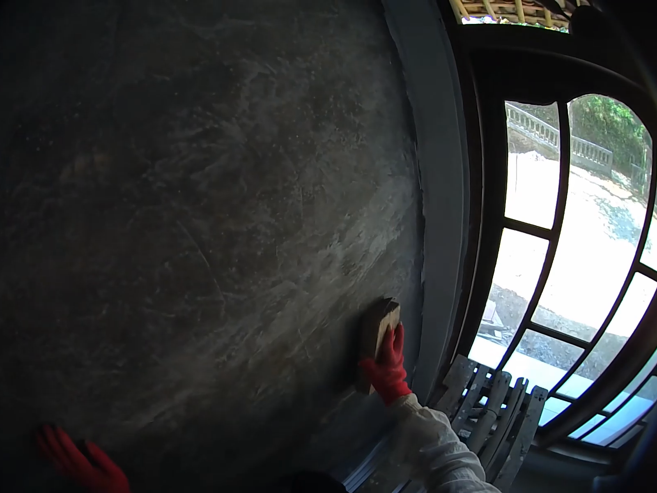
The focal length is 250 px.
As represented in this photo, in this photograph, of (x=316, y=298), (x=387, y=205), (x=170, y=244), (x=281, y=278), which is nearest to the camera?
(x=170, y=244)

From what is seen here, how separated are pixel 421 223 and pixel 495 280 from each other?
281.5 cm

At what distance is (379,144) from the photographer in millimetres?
415

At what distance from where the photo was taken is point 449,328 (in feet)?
2.674

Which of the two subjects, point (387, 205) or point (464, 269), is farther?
point (464, 269)

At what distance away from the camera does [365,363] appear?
1.580 ft

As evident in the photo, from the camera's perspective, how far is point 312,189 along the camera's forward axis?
322mm

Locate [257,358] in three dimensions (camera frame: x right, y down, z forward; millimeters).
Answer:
(-96, 156, 316)

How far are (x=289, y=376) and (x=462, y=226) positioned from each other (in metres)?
0.538

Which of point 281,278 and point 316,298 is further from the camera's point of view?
point 316,298

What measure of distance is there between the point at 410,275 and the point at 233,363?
0.493 metres

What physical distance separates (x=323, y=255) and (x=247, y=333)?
153 millimetres

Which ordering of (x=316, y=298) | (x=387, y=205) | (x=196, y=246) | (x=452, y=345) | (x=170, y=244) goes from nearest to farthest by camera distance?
(x=170, y=244) < (x=196, y=246) < (x=316, y=298) < (x=387, y=205) < (x=452, y=345)

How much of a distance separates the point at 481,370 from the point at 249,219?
32.55 inches

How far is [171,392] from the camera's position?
22.3cm

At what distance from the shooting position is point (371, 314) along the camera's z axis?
531 mm

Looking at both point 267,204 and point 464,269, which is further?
point 464,269

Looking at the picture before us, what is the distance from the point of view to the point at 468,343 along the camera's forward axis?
87.0cm

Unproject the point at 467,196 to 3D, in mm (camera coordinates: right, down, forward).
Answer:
(348, -124, 552)

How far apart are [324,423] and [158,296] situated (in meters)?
0.539

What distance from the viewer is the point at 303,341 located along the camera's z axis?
14.81 inches

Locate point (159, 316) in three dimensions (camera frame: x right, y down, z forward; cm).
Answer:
(-16.7, 7.0, 20.5)

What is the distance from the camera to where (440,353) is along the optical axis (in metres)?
0.913
